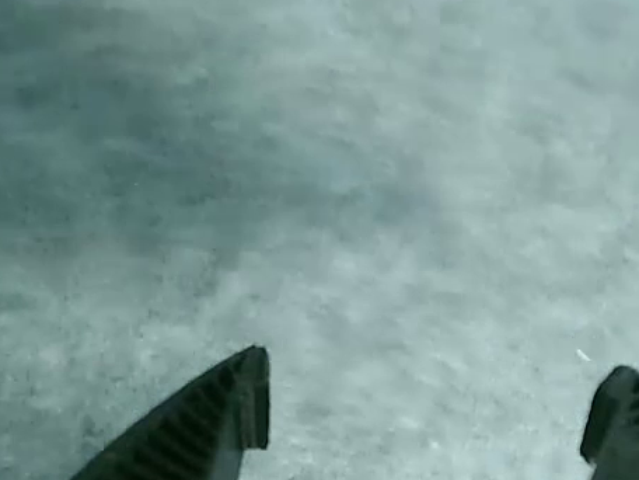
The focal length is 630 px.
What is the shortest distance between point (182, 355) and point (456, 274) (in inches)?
2.92

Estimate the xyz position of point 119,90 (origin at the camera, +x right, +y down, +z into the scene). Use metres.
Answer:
(-0.048, -0.036, 0.154)

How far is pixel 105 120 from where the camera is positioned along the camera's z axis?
0.15m

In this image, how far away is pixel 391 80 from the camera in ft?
0.52

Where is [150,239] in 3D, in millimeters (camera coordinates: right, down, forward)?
(-42, 0, 159)

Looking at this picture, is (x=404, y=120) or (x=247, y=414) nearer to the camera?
(x=247, y=414)

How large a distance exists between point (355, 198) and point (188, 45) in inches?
2.17

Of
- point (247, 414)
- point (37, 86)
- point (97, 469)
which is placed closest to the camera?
point (97, 469)

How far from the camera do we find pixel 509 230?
6.52 inches

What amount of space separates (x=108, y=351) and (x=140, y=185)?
43 millimetres

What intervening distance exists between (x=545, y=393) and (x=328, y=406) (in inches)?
2.35

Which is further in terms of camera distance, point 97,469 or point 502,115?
point 502,115

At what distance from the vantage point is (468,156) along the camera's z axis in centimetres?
16.2

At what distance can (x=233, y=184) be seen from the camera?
158 mm

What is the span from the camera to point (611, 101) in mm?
164

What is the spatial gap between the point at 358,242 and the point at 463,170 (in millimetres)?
33

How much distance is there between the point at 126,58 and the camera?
0.15 metres

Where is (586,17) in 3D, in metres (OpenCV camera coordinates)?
(0.067, -0.056, 0.161)

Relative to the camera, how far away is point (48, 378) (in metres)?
0.16

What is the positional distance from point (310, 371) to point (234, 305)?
2.6 cm

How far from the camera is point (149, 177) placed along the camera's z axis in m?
0.16

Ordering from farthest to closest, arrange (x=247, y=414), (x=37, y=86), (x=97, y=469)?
(x=37, y=86) → (x=247, y=414) → (x=97, y=469)
